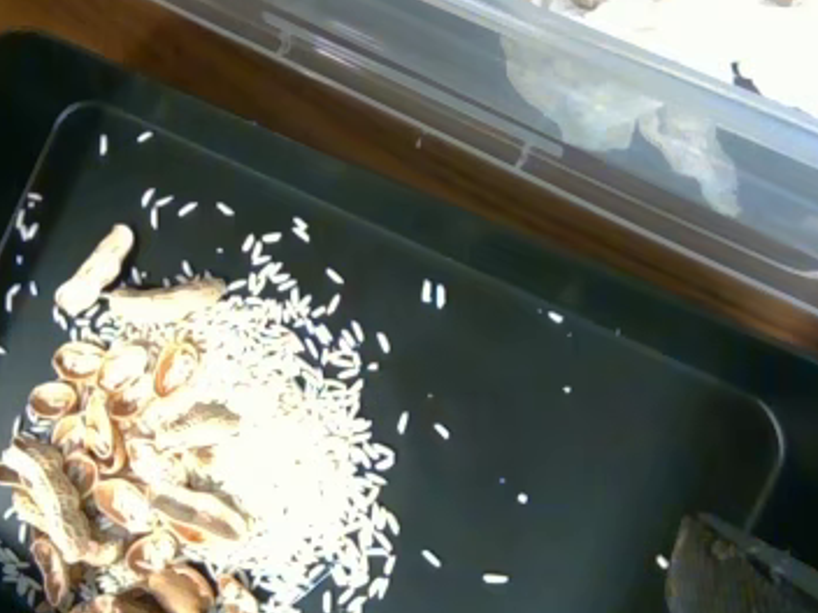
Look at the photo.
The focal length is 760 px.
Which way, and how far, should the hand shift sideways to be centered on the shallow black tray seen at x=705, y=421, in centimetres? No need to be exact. Around 10 cm to the right.
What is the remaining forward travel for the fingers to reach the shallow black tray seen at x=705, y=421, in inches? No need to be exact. 4 in along the approach axis.
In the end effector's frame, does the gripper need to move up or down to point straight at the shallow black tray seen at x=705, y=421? Move down.
